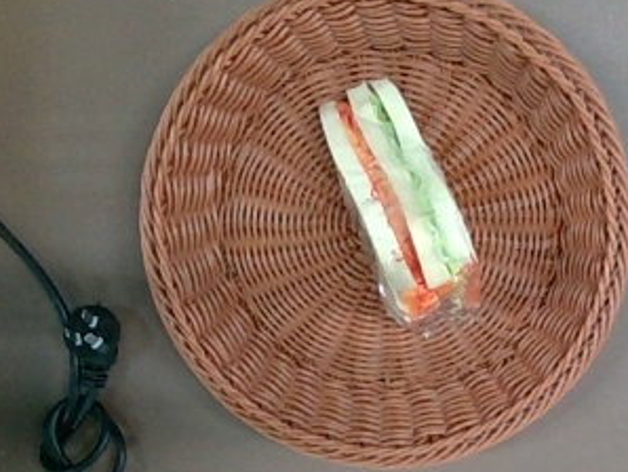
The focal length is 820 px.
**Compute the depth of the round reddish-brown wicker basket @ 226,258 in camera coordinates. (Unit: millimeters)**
551mm

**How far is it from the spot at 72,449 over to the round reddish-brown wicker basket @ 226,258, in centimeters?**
18.3cm

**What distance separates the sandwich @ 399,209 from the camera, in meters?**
0.445m

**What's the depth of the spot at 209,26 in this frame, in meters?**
0.543m

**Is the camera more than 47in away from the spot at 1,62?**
no

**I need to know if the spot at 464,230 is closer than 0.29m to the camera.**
no

